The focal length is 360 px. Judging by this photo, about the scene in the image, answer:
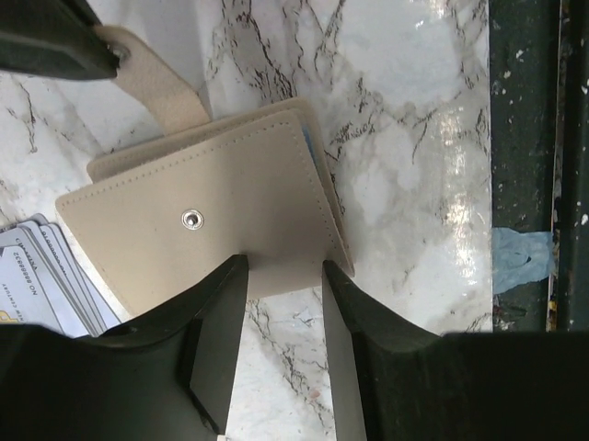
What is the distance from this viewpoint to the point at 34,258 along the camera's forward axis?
0.591 feet

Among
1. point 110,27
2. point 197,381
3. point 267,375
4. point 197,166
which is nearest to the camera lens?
point 197,381

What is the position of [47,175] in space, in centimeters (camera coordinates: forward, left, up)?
(16.9, 11.8, 2.3)

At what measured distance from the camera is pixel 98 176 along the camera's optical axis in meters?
0.162

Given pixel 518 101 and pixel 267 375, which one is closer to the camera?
pixel 518 101

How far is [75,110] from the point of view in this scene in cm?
15.5

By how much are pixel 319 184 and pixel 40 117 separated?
0.423 ft

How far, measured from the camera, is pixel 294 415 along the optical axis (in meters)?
0.203

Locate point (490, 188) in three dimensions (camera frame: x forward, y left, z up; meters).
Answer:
(0.144, -0.078, 0.015)

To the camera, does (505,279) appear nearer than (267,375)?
Yes

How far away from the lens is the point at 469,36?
0.126 metres

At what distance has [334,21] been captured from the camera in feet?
0.427

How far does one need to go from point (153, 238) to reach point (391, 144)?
0.339ft

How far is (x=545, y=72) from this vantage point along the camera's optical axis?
0.457 feet

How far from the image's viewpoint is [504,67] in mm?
142

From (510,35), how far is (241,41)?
4.08 inches

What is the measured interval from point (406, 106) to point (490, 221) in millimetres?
60

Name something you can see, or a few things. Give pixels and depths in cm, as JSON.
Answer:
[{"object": "tan card holder", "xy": [231, 193], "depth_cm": 13.8}]
